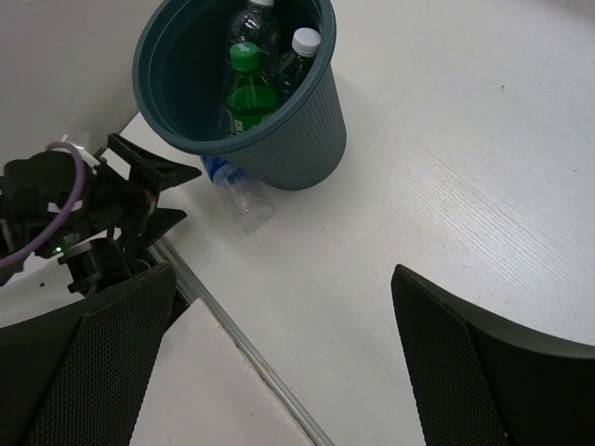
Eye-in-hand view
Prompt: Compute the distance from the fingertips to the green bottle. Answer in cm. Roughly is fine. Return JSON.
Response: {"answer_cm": 31}

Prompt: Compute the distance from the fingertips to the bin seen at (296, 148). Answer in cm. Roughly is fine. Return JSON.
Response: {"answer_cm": 30}

